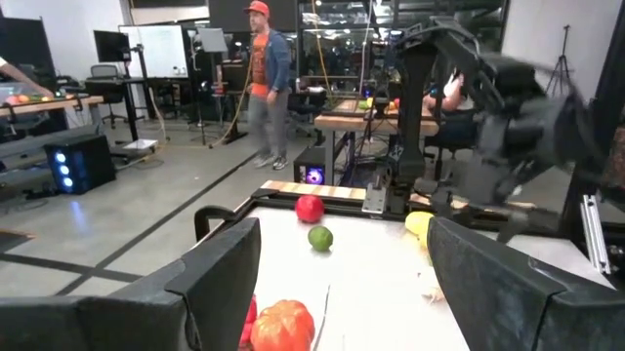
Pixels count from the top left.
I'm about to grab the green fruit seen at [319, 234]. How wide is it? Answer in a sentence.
For the green fruit seen at [319, 234], the width is 49 mm.
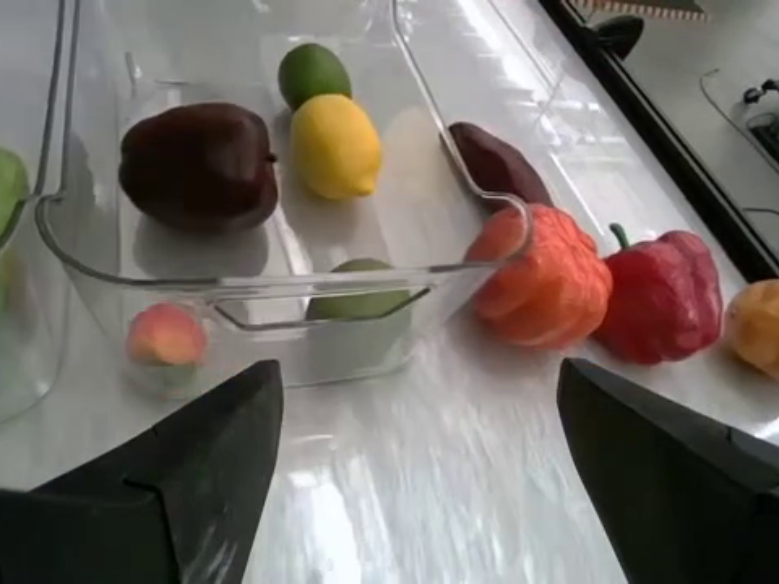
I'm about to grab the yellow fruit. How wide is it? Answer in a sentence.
For the yellow fruit, the width is 53 mm.
